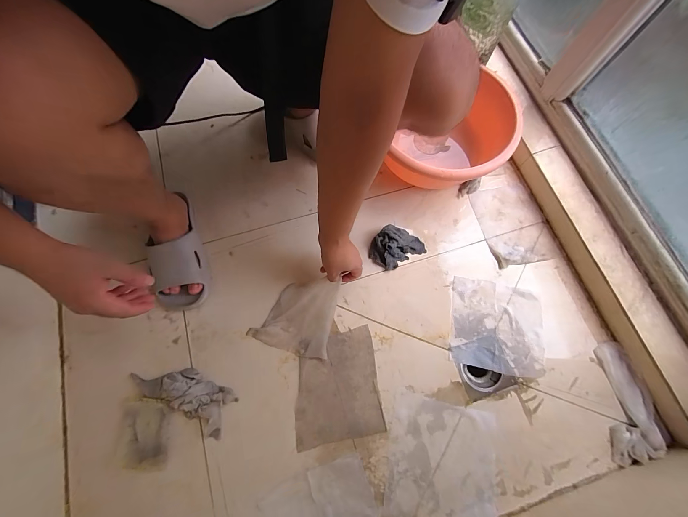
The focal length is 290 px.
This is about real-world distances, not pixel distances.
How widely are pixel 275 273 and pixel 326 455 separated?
0.34 m

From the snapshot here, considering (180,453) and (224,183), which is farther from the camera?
(224,183)

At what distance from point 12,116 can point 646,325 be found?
2.873 feet

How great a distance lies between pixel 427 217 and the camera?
652mm

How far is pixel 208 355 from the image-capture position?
54.8 centimetres

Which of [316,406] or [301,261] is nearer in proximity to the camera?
[316,406]

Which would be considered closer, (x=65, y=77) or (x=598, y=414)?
(x=65, y=77)

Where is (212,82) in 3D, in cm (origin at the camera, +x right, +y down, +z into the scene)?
(-33.8, -45.1, 74.3)

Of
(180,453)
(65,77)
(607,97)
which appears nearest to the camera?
(65,77)

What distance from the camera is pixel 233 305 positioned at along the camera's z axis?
581mm

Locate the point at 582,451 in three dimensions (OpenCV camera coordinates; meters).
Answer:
(0.418, 0.339, 0.508)

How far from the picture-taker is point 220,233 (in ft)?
2.04

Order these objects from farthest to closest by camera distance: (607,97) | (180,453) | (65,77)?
1. (607,97)
2. (180,453)
3. (65,77)

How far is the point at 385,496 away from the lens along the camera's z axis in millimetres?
486

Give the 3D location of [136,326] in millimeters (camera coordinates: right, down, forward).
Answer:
(-406, 134, 565)

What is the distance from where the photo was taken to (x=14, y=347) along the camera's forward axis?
477 mm

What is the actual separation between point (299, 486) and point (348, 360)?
217 millimetres

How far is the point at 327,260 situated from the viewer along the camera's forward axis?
49.5cm

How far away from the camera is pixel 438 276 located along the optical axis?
606 mm

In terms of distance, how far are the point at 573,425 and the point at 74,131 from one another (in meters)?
0.82

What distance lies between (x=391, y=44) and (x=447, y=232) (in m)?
0.45

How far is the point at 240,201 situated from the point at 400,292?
0.41 m

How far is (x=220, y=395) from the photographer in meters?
0.52
